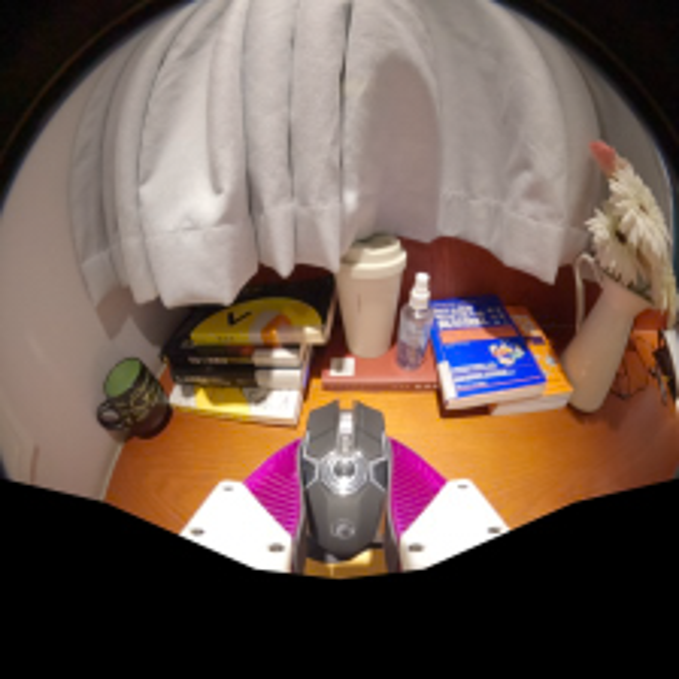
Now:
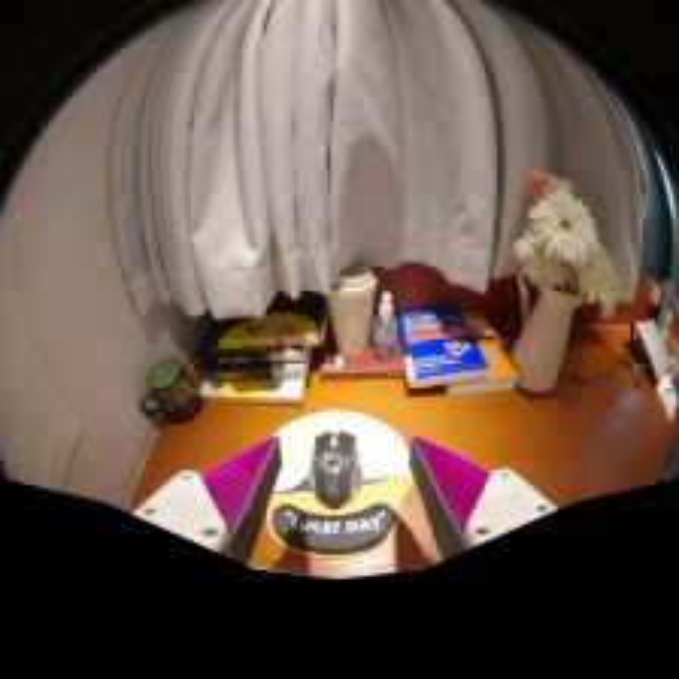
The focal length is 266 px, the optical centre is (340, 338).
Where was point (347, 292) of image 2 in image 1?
[364, 269]
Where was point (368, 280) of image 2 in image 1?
[395, 253]
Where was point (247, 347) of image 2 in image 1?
[225, 343]
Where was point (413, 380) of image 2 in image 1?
[453, 398]
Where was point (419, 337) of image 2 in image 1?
[457, 337]
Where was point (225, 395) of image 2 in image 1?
[197, 406]
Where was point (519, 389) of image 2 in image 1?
[570, 407]
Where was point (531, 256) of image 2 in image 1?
[608, 241]
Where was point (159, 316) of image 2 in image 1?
[121, 302]
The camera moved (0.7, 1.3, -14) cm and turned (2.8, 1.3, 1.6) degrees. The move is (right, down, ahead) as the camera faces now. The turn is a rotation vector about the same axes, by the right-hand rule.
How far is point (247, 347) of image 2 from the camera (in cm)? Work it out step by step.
Match in image 1: (225, 343)
Lens distortion: too large to triangulate
Depth by eye ~ 48.5 cm
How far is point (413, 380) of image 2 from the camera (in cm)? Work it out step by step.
Match in image 1: (453, 398)
Lens distortion: too large to triangulate
Depth by eye ~ 43.0 cm
